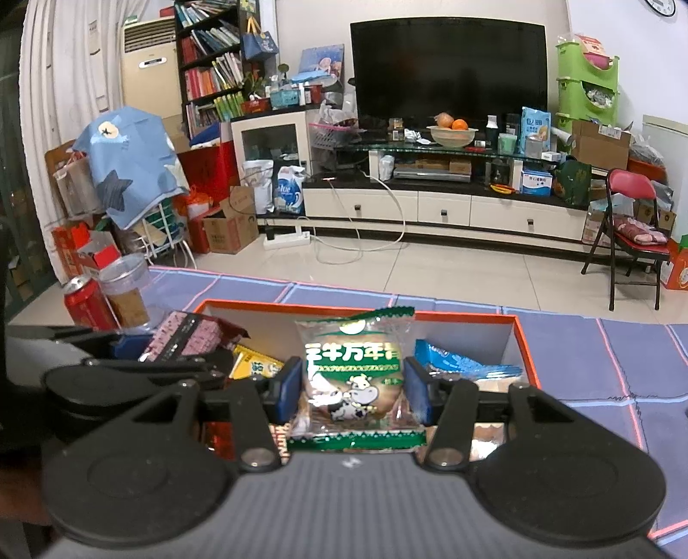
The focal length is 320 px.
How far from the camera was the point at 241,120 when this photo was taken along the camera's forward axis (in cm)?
153.9

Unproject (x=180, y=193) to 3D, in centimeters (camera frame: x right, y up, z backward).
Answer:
(-78.5, 41.8, -125.3)

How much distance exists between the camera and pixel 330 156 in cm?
163.7

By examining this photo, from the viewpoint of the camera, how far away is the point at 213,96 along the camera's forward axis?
1761 mm

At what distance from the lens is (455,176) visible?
53.70 inches

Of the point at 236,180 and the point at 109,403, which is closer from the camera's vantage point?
the point at 109,403

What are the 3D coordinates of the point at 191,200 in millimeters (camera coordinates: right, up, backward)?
(-914, 478, -1587)

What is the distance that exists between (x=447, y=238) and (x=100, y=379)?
1555 millimetres

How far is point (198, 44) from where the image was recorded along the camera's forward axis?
151.6 centimetres

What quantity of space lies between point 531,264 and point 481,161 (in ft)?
1.772

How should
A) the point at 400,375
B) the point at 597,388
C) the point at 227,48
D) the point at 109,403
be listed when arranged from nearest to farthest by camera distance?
the point at 109,403 < the point at 400,375 < the point at 597,388 < the point at 227,48

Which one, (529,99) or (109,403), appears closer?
(109,403)

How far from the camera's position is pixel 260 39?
1513mm

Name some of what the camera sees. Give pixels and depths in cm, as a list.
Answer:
- jar (125, 288): 36.9 cm
- red can (86, 303): 32.2 cm

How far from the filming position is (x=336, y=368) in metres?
0.130

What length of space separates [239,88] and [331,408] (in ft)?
7.069

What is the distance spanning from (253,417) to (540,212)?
147.6 centimetres

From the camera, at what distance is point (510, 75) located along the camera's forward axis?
1.176 metres
